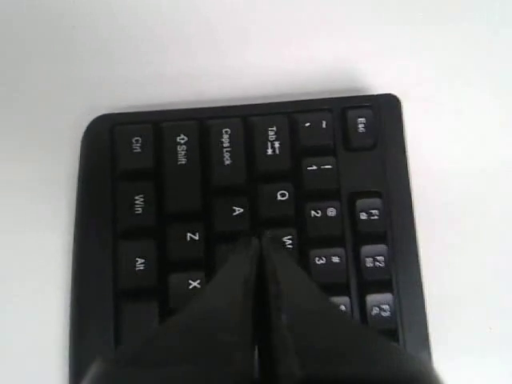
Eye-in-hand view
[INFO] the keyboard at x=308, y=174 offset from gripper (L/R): 2 centimeters right
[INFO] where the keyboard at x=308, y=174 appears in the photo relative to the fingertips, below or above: above
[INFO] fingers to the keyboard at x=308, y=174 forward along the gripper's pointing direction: 5 centimeters
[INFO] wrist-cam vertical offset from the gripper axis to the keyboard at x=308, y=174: 2 centimeters up
